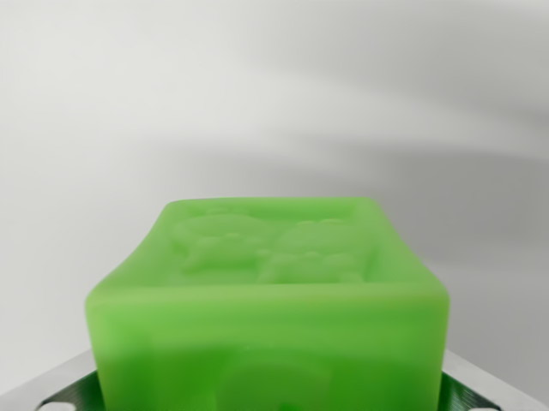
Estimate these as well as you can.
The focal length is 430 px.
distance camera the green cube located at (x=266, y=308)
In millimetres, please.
about 70 millimetres
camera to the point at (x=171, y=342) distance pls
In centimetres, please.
about 7.2 centimetres
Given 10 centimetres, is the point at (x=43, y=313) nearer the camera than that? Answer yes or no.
no
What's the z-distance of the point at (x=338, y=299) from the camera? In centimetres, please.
about 7.1 centimetres
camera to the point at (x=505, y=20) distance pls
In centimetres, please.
about 21.0 centimetres
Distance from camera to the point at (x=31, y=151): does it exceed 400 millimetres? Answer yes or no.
no
